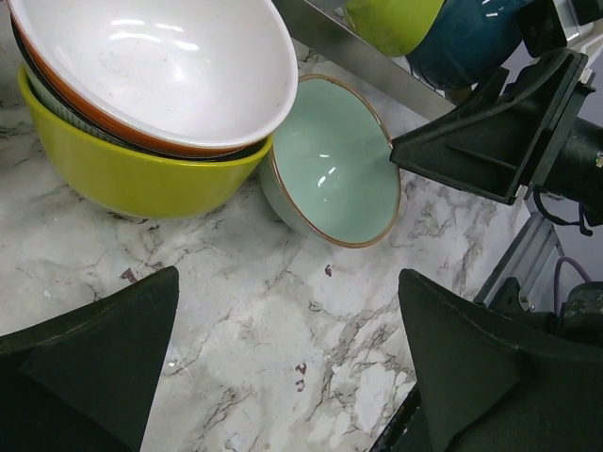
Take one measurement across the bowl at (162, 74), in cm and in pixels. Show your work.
Physical size ≈ 10.5 cm
Edges: (46, 77), (296, 77)
Apparent size = 296 - 46 = 250 px
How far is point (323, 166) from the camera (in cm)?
29.6
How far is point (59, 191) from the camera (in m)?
0.20
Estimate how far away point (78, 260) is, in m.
0.19
